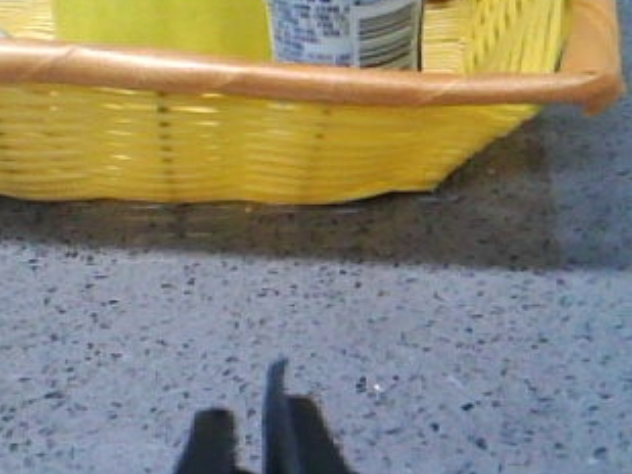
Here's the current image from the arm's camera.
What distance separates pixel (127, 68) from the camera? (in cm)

About 23.9 cm.

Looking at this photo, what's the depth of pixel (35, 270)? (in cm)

Close to 27.4 cm.

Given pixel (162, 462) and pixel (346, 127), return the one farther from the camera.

I'd go with pixel (346, 127).

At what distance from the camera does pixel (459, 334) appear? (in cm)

Pixel (459, 334) sits about 24.9 cm away.

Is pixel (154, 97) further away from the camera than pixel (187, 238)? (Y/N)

N.

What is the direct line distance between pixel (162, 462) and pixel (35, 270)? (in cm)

approx 8.4 cm

